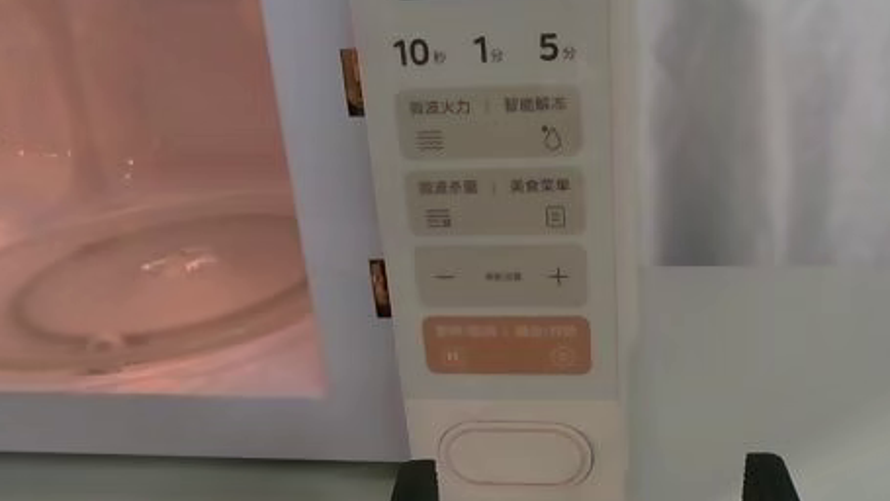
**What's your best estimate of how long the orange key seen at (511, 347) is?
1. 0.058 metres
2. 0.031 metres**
1. 0.058 metres

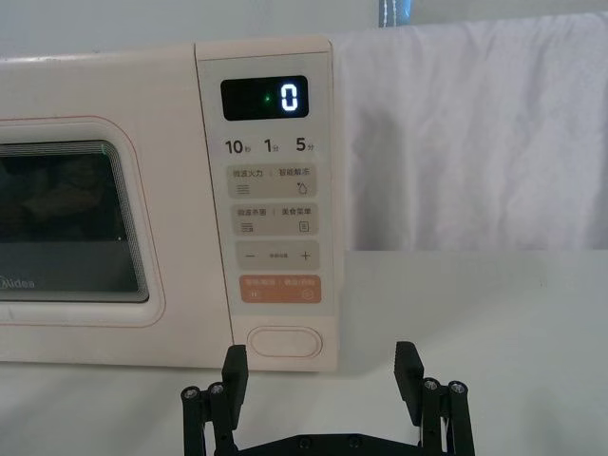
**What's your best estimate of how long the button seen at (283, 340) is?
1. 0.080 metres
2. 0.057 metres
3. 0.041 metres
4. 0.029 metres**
2. 0.057 metres

